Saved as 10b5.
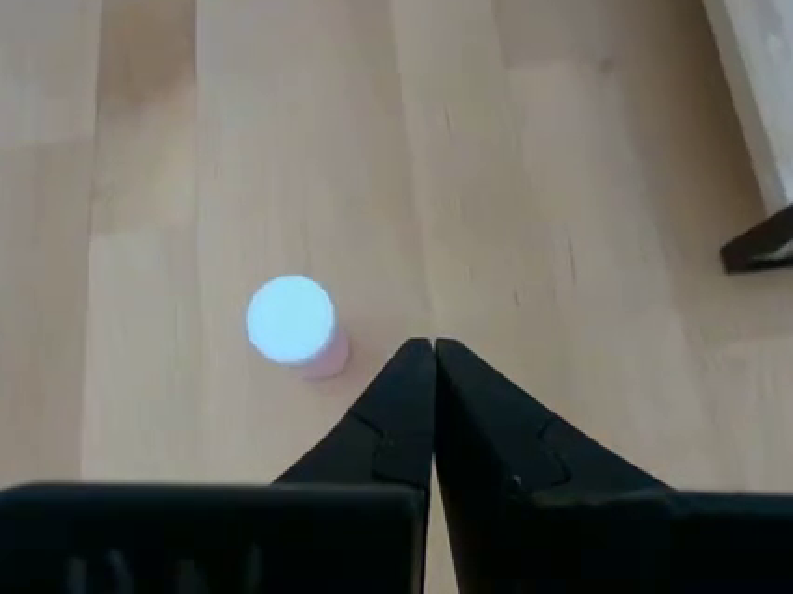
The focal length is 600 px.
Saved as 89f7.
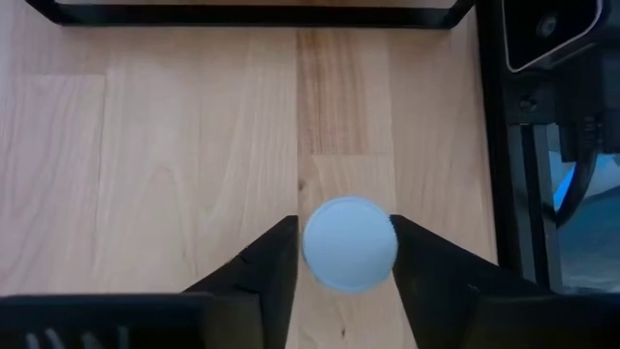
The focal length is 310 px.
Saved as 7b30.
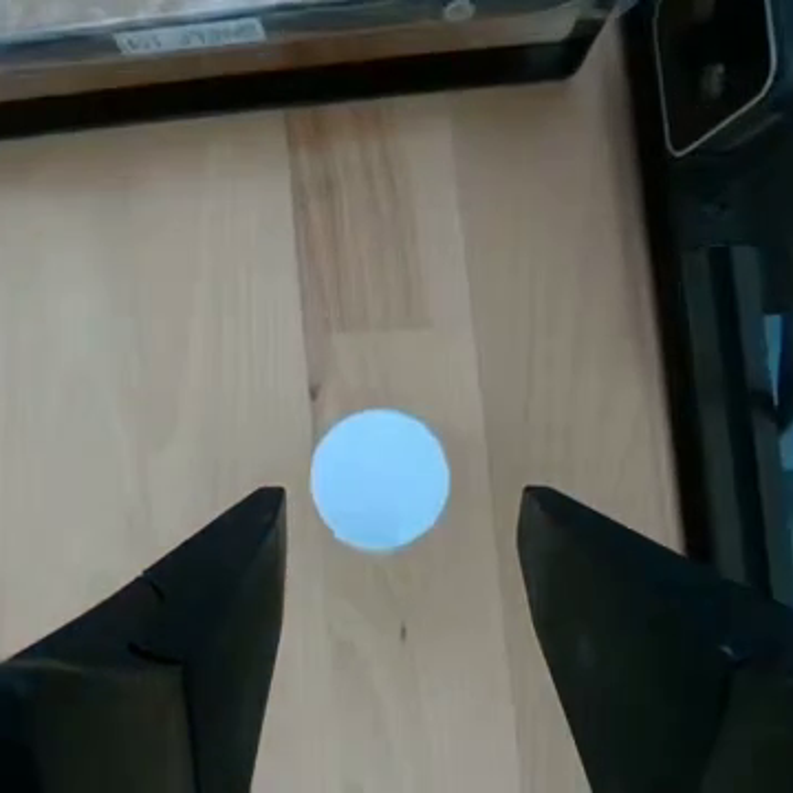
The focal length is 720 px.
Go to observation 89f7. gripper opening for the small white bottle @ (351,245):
27 mm
